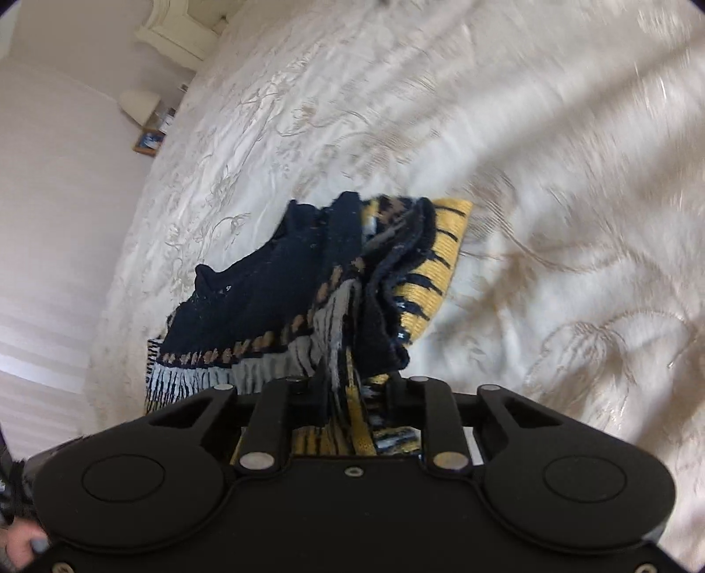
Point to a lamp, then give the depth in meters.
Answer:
(139,103), 1.323 meters

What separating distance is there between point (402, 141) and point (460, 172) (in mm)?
58

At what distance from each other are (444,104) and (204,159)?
0.504m

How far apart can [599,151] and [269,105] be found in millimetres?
430

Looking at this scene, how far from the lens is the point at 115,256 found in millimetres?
1374

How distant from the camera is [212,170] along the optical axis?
1.570 feet

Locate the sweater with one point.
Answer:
(308, 287)

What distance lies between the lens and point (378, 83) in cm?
25.4

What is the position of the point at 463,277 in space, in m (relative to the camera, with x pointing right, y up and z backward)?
(0.053, 0.006, -0.157)

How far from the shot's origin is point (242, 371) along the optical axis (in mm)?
227

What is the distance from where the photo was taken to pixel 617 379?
92mm

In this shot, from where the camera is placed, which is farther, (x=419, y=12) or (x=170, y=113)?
(x=170, y=113)

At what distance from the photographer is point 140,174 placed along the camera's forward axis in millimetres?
1538

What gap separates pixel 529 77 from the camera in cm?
15.5

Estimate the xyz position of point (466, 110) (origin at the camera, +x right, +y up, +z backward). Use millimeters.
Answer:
(71, 115, -181)

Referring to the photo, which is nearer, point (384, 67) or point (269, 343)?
point (269, 343)

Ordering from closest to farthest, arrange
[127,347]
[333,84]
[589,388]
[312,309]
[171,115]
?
1. [589,388]
2. [312,309]
3. [333,84]
4. [127,347]
5. [171,115]

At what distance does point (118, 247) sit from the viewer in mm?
1396

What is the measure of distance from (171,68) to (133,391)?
1.745 metres
